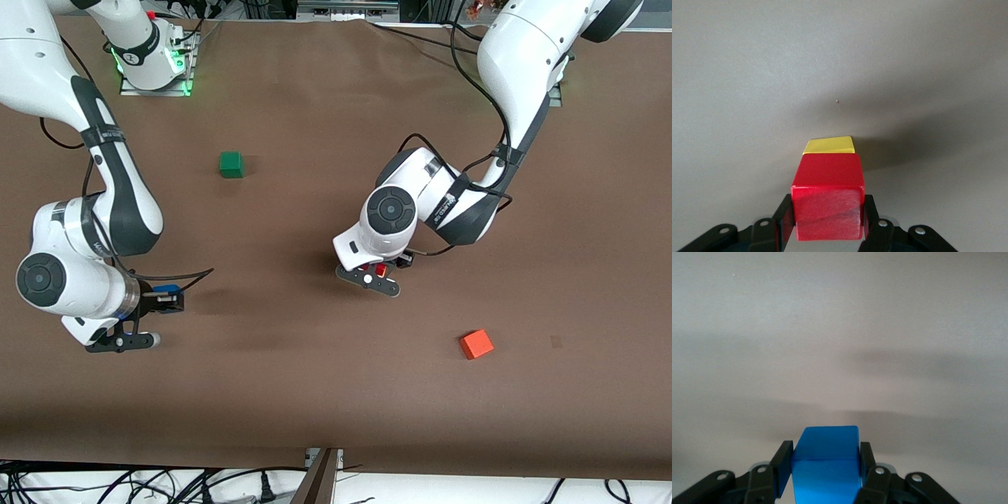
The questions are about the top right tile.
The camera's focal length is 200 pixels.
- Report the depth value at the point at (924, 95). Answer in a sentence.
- In this image, the depth of the point at (924, 95) is roughly 23.3 cm.
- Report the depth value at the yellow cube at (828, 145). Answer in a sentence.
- In this image, the depth of the yellow cube at (828, 145) is roughly 21.6 cm.
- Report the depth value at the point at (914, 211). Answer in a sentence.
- In this image, the depth of the point at (914, 211) is roughly 26.6 cm.
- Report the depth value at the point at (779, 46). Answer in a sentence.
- In this image, the depth of the point at (779, 46) is roughly 21.6 cm.
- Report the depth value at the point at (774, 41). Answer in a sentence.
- In this image, the depth of the point at (774, 41) is roughly 21.5 cm.
